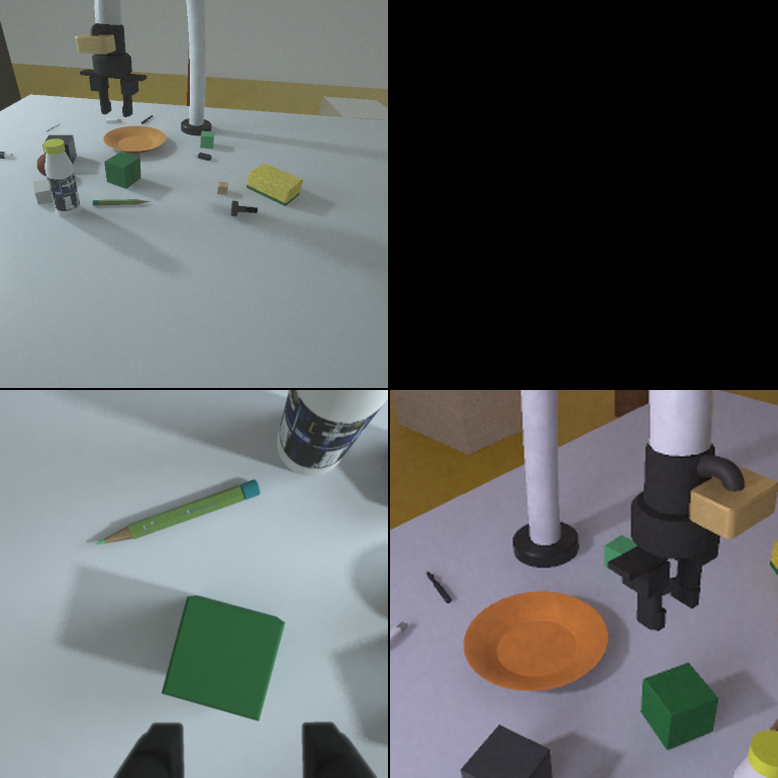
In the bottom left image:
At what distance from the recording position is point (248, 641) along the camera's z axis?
199 millimetres

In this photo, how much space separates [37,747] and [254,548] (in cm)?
18.7

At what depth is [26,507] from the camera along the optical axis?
0.267 meters

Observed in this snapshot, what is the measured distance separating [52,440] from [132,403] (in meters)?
0.056

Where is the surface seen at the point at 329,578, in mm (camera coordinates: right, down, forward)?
(83, -4, 245)

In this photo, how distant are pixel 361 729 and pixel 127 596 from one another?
6.50 inches

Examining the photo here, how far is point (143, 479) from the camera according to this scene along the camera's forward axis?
25.9 cm

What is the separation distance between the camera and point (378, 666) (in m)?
0.240

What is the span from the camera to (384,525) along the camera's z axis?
241mm

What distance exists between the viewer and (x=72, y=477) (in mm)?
264

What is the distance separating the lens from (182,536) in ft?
0.838

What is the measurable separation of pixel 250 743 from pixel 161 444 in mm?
195

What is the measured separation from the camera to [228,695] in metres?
0.200

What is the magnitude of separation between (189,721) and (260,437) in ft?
0.598

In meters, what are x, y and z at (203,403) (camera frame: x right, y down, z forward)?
(0.006, -0.114, 0.255)

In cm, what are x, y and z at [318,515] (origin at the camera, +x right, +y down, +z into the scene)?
(7.6, -4.2, 24.6)

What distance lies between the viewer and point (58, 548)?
0.867 feet
